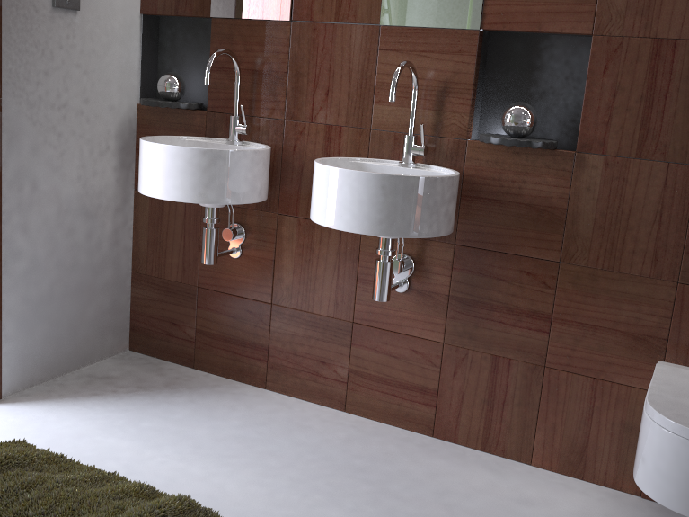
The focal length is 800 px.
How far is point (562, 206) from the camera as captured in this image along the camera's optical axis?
228 centimetres

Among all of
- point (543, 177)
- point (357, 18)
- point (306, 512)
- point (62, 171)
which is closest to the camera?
point (306, 512)

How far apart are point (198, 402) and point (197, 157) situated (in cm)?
85

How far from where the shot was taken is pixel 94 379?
2789 mm

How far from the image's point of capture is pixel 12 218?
2.48m

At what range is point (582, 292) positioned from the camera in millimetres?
2293

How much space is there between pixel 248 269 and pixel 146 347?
0.59 m

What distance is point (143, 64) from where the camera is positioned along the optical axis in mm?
2886

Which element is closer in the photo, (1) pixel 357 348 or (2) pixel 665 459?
(2) pixel 665 459

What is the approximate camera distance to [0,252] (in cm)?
246

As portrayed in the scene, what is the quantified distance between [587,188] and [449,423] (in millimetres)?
853

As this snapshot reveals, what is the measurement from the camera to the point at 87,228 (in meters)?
2.78

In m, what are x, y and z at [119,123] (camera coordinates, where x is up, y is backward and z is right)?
(0.48, -2.83, -0.81)

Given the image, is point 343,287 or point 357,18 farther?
point 343,287

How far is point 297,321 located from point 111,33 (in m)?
1.18

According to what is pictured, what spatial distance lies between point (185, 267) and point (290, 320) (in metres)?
0.47

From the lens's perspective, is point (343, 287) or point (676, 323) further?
point (343, 287)

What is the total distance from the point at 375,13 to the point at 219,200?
745 mm

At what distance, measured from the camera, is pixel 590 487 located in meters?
2.34

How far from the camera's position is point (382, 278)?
236 cm

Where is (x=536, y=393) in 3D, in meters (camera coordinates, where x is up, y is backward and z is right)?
(-0.40, -2.40, 0.57)

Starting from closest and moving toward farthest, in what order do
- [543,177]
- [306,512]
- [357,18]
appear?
1. [306,512]
2. [543,177]
3. [357,18]

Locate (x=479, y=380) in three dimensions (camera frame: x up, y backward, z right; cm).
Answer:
(-38, -247, 42)
